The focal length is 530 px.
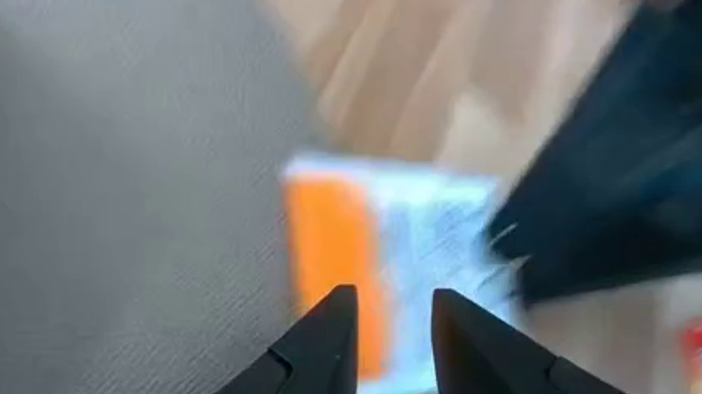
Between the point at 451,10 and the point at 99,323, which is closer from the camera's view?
the point at 99,323

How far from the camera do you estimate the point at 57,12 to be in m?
0.121

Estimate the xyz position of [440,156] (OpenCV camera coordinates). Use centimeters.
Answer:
(2.9, -1.3, 17.2)

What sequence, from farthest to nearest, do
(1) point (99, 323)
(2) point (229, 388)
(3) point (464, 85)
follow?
1. (3) point (464, 85)
2. (1) point (99, 323)
3. (2) point (229, 388)

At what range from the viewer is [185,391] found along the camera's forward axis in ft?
0.369

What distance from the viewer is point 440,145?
17.4 cm

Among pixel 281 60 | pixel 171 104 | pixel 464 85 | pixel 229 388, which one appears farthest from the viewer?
pixel 464 85

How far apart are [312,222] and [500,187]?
7.7 centimetres

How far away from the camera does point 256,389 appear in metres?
0.062

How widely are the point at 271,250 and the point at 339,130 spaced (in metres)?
0.042

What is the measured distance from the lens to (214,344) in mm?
119

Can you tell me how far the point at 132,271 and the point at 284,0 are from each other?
0.293 ft

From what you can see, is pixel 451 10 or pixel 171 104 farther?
pixel 451 10

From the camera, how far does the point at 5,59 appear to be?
0.370ft

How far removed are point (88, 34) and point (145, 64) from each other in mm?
13

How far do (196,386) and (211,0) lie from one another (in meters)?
0.099

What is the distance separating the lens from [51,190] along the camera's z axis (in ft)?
0.361

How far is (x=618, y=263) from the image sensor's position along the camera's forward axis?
0.156 meters

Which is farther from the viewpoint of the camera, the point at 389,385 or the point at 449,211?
the point at 449,211

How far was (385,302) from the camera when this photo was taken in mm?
144

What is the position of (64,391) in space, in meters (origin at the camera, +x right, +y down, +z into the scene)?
(-0.056, 0.038, 0.101)

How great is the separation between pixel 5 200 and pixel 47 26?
0.041 meters

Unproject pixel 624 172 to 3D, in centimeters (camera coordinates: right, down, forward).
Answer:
(6.5, -0.6, 12.3)
